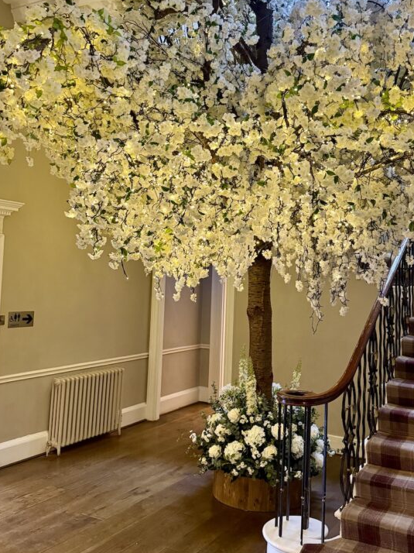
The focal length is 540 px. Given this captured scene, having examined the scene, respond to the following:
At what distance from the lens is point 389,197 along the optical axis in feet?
8.50

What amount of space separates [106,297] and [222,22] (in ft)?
13.0

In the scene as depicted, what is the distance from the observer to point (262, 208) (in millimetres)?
2886

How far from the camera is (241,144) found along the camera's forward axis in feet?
8.61

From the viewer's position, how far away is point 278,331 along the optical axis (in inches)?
241

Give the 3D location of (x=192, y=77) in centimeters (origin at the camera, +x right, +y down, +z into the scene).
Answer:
(-8, -110, 292)

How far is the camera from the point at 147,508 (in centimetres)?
417

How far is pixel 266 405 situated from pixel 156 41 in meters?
2.73

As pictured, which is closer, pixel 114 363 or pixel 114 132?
pixel 114 132

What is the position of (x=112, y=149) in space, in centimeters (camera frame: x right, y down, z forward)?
(-44, -60, 252)

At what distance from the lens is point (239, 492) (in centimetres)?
418

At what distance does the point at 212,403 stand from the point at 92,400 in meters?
1.74

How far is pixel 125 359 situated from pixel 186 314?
1.60m

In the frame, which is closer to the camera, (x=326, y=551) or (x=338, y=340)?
(x=326, y=551)

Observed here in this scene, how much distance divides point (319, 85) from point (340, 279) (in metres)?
1.69

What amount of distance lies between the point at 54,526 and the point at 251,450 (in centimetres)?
145

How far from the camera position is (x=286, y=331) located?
6.08 metres

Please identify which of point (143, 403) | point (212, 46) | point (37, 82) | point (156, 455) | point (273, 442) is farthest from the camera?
point (143, 403)

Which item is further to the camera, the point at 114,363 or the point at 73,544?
the point at 114,363

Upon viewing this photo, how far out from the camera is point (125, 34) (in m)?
2.58

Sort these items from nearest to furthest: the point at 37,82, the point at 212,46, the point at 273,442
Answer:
the point at 37,82
the point at 212,46
the point at 273,442

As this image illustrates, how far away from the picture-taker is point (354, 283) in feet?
18.5

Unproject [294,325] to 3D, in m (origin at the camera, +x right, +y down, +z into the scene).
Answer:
(0.99, 0.55, 6.03)
